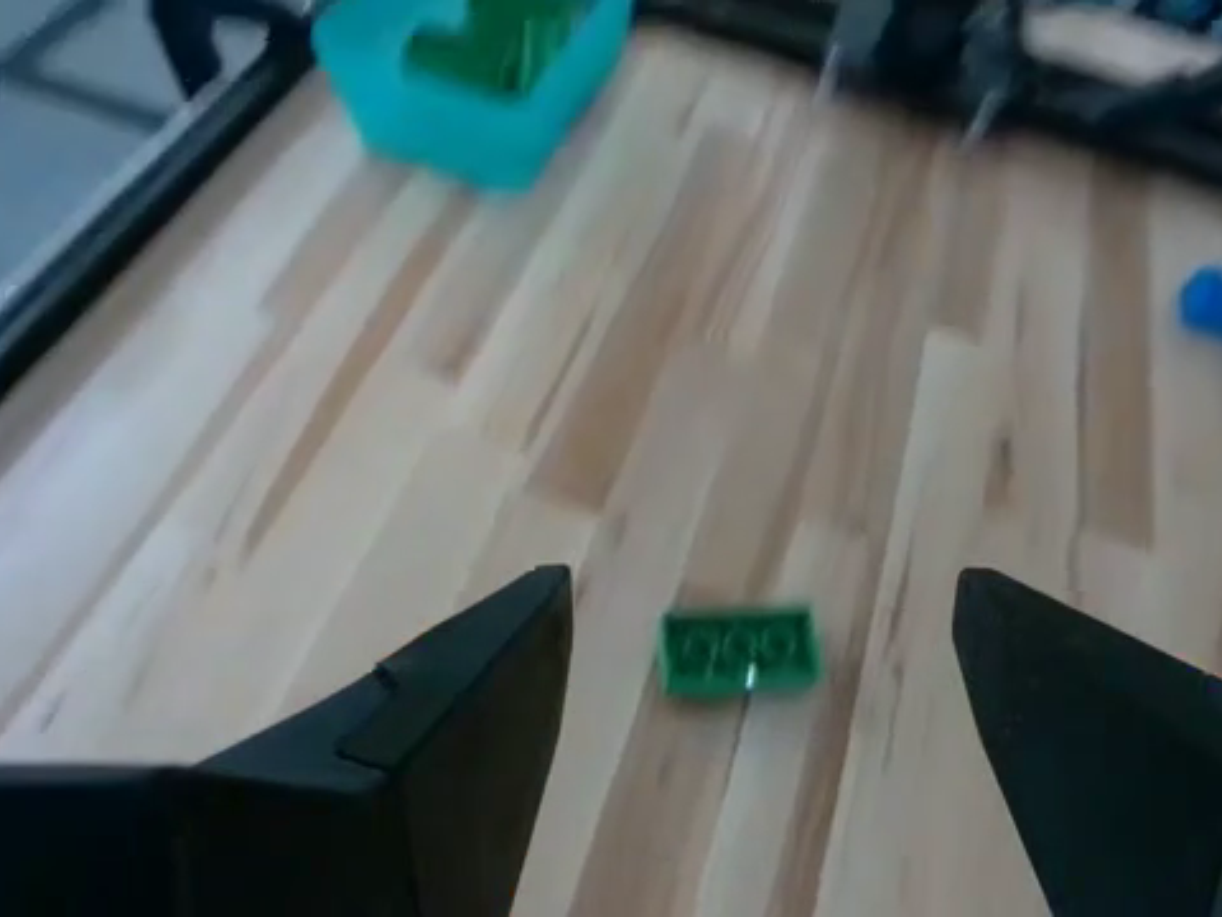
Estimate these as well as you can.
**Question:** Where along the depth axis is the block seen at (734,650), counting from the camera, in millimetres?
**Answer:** 343 millimetres

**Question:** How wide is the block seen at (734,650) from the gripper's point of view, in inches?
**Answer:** 1.4 inches

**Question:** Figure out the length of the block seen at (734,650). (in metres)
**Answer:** 0.067 metres

